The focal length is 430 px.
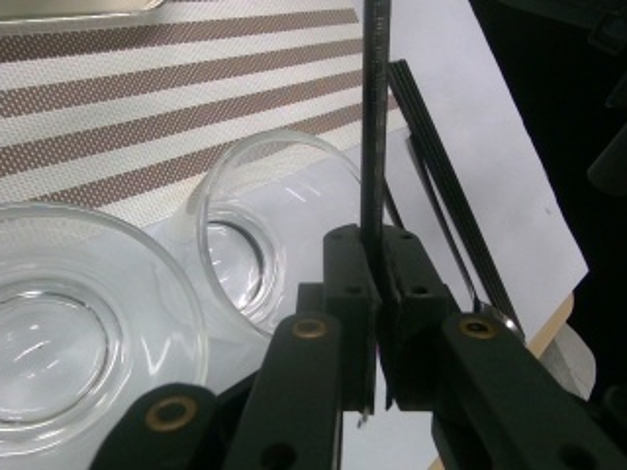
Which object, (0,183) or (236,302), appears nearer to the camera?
(0,183)

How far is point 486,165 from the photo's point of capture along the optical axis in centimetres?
36.3

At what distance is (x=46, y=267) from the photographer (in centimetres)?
16.6

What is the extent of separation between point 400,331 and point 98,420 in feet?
0.477

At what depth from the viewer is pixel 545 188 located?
41.2cm

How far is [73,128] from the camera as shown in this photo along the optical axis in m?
0.187

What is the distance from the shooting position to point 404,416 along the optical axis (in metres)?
0.255

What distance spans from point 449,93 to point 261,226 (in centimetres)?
22.4

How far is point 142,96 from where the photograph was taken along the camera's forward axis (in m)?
0.206

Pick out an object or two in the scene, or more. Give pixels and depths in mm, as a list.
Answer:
- striped placemat (57, 89): 186 mm
- thin black chopstick (375, 118): 95 mm

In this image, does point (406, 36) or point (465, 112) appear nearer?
point (406, 36)

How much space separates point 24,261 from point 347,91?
211 millimetres

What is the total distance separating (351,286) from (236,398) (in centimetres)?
3.0

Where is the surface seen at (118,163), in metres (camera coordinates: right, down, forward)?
(-0.088, -0.032, 0.194)

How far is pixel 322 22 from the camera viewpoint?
0.287 m

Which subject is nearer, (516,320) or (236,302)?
(236,302)

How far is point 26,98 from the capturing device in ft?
0.587

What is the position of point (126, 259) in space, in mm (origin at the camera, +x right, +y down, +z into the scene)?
(-79, 10, 182)
